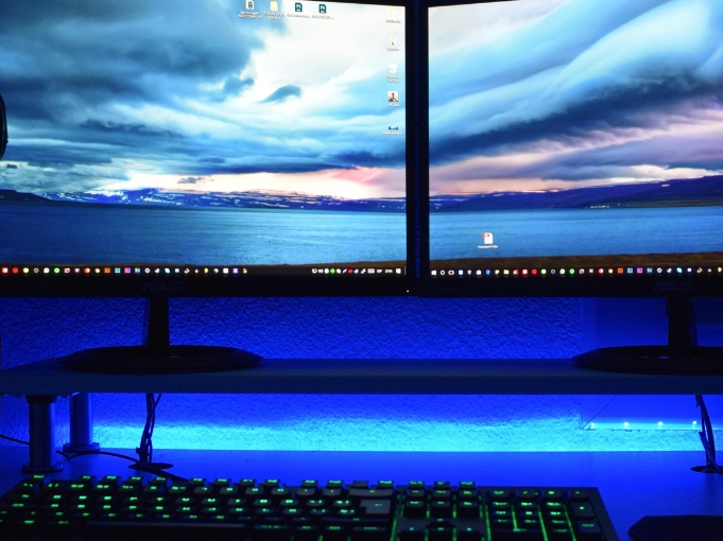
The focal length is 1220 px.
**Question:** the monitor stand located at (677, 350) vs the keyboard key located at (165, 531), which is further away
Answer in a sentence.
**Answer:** When the monitor stand located at (677, 350) and the keyboard key located at (165, 531) are compared by camera distance, the farther is the monitor stand.

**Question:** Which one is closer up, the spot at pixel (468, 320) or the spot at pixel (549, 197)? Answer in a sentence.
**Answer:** Looking at the spot at pixel (468, 320) and the spot at pixel (549, 197), what sits nearer the lens is the spot at pixel (549, 197).

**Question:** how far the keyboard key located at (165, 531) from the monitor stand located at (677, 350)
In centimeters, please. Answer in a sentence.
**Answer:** The straight-line distance between the keyboard key located at (165, 531) and the monitor stand located at (677, 350) is 52.3 cm.

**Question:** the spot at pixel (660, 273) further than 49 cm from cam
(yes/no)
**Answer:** yes

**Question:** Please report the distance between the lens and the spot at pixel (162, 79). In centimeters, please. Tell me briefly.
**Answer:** The depth of the spot at pixel (162, 79) is 117.6 cm.

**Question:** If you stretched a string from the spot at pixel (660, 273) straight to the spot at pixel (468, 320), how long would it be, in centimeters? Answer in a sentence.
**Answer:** The spot at pixel (660, 273) and the spot at pixel (468, 320) sit about 27.3 cm from each other.

